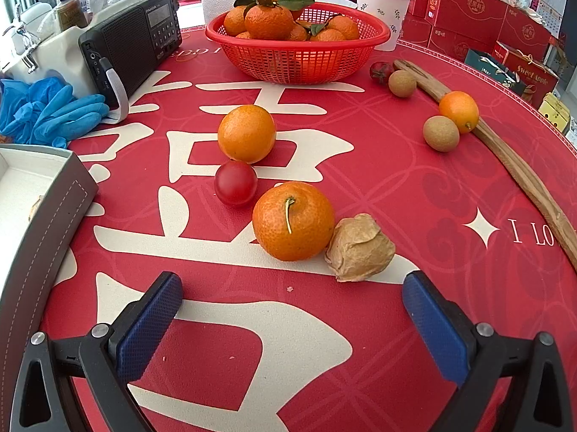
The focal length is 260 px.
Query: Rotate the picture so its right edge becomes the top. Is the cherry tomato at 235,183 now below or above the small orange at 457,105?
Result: below
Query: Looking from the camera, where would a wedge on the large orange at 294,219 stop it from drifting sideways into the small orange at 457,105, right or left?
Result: right
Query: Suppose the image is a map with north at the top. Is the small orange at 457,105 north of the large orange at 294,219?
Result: yes
